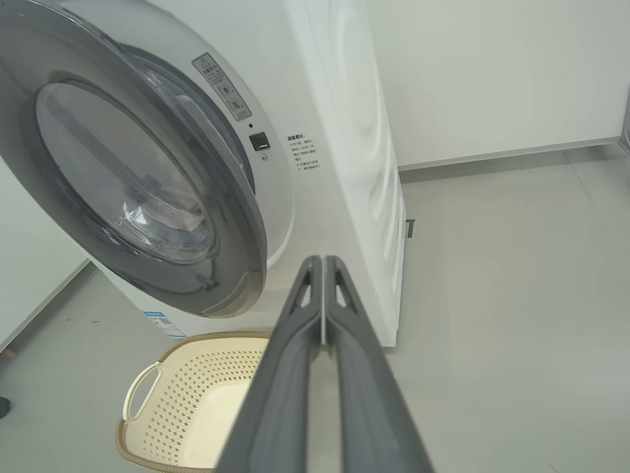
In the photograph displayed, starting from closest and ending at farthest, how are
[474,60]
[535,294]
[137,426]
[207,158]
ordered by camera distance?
1. [207,158]
2. [137,426]
3. [535,294]
4. [474,60]

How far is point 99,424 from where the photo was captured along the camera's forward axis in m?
0.665

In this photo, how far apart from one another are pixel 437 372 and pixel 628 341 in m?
0.300

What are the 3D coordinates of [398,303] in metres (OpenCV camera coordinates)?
(0.169, 0.136, 0.645)

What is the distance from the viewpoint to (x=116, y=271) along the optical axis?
50.6 cm

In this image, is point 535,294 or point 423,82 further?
point 423,82

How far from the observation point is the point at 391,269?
1.963 ft

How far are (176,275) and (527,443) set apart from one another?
0.563m

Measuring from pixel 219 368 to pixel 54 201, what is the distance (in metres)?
0.403

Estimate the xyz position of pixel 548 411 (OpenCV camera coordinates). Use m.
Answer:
(0.342, 0.255, 0.445)

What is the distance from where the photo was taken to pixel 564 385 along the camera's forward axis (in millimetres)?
467

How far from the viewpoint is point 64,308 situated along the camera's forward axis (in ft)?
3.721

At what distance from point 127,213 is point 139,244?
5.2 cm

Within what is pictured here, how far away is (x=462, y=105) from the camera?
0.843 metres

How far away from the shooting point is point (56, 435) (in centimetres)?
67.2

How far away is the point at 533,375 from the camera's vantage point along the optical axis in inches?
19.36

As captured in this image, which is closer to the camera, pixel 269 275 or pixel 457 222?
pixel 269 275

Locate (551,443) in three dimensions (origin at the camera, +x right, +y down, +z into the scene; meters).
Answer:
(0.326, 0.284, 0.412)

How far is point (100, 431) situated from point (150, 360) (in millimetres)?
178

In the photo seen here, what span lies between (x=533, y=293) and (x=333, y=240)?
442mm

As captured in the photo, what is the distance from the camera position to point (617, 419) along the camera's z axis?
40.9 cm

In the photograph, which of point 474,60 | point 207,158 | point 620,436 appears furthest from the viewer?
point 474,60

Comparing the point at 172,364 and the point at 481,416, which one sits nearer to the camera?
the point at 481,416
